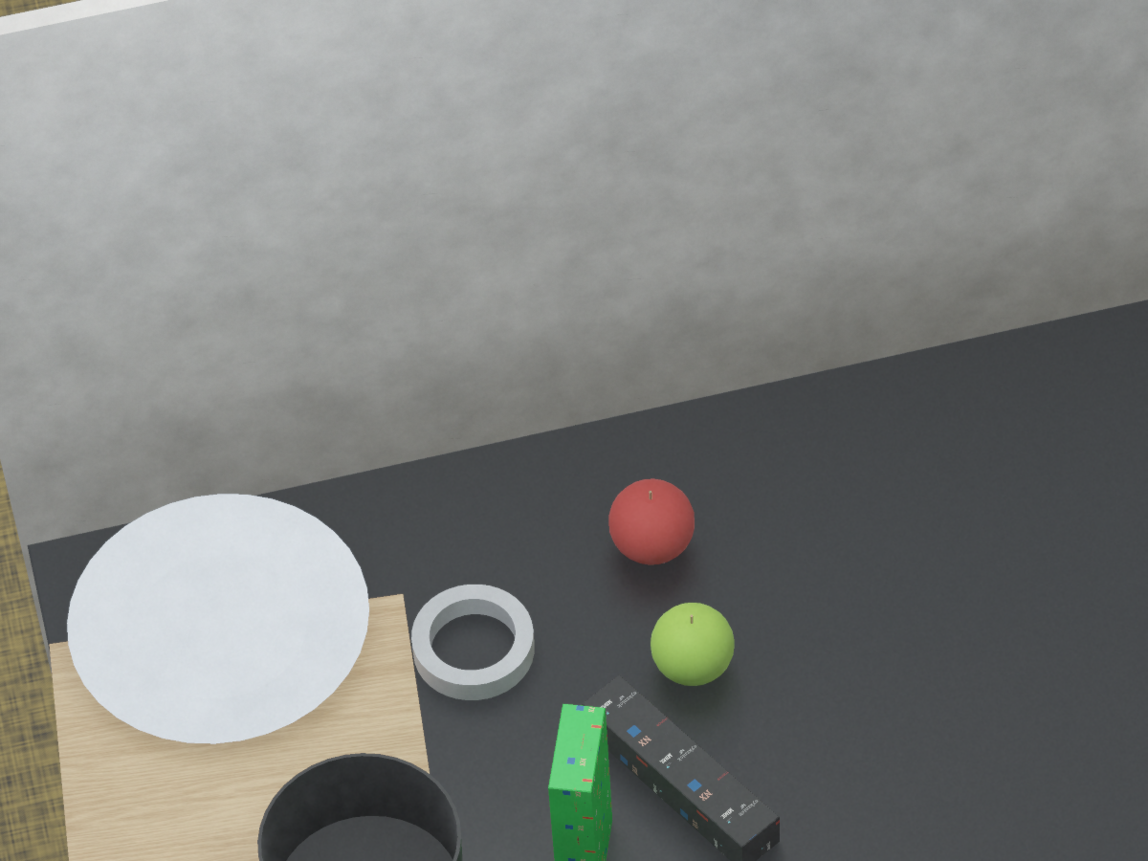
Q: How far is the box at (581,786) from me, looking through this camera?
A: about 3.72m
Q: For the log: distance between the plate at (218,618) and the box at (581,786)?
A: about 0.47m
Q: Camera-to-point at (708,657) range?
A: about 3.94m
